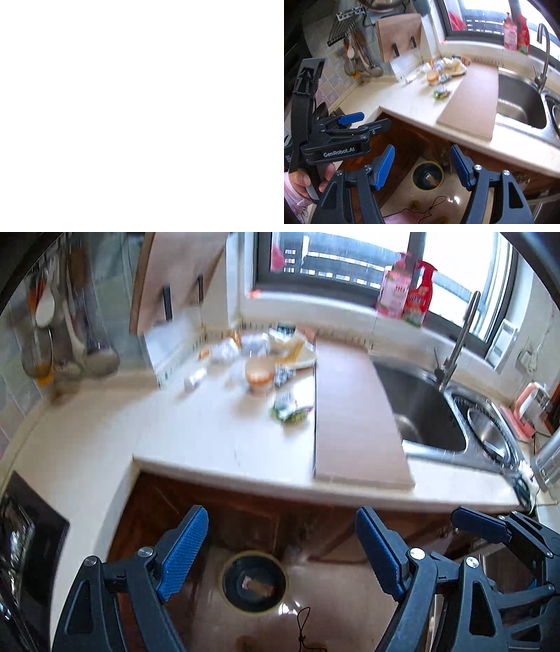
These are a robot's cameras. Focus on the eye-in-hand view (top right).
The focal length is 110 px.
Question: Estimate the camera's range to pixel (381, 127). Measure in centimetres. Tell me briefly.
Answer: Along the camera's viewing axis, pixel (381, 127) is 13.3 centimetres out.

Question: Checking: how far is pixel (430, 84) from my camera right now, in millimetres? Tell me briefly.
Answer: The range from the camera to pixel (430, 84) is 456 millimetres.

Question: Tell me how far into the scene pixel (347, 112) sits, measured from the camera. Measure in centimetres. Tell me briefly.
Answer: In camera coordinates, pixel (347, 112) has a depth of 53.2 centimetres.

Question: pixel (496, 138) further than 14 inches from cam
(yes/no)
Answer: No

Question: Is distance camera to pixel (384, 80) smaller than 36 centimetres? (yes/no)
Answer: No

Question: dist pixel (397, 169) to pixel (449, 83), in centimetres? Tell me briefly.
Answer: Pixel (449, 83) lies at a distance from pixel (397, 169) of about 72.6 centimetres.

